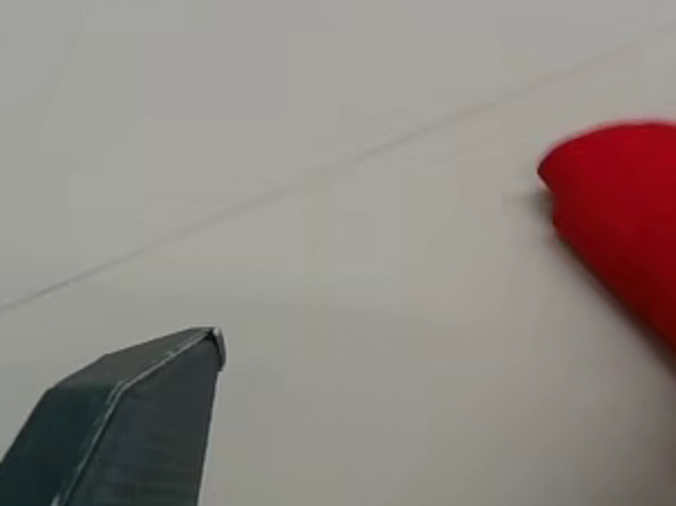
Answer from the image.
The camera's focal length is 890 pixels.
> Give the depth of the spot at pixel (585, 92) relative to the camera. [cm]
18.9 cm
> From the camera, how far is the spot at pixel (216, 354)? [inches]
3.8 in
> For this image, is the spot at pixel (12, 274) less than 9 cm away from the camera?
nope
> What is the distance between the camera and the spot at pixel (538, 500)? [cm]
11.5 cm
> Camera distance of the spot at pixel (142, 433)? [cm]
7.6 cm
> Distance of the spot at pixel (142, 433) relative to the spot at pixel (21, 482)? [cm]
1.2 cm
